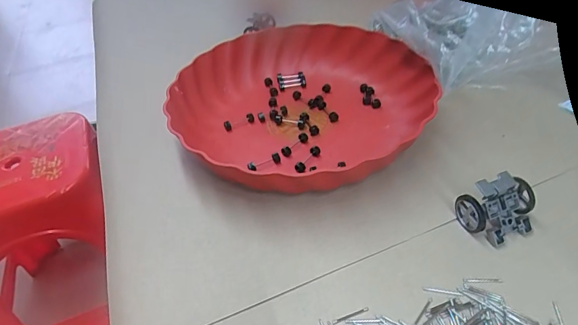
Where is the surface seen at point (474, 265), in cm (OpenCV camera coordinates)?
(12.7, 7.0, 26.5)

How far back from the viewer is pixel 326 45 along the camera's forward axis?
1.543ft

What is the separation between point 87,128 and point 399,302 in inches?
32.38

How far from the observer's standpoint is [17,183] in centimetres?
72.1

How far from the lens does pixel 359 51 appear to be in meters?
0.447

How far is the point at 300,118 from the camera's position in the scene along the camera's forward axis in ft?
1.278

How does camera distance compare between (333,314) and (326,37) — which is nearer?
(333,314)

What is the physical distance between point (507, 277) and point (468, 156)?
0.123 meters

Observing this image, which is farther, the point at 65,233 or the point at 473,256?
the point at 65,233

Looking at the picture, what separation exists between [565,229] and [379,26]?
0.295 metres

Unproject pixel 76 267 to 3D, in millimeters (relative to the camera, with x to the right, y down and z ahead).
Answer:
(-662, 328, 1209)

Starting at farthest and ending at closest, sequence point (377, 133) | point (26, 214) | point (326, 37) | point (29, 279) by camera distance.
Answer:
point (29, 279) > point (26, 214) > point (326, 37) > point (377, 133)

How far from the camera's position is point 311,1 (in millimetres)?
795

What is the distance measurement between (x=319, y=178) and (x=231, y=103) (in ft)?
0.549

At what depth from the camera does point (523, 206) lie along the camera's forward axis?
0.280 metres

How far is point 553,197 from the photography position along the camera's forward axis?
0.299 meters

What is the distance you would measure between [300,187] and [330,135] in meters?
0.100

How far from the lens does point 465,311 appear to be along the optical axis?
240 millimetres

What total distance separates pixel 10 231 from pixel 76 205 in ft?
0.378

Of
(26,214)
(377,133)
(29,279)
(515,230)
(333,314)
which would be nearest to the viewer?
(333,314)

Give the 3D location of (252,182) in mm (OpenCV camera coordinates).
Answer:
(-28, 15, 296)

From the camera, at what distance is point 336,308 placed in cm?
25.1

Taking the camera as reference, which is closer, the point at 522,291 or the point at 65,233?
the point at 522,291
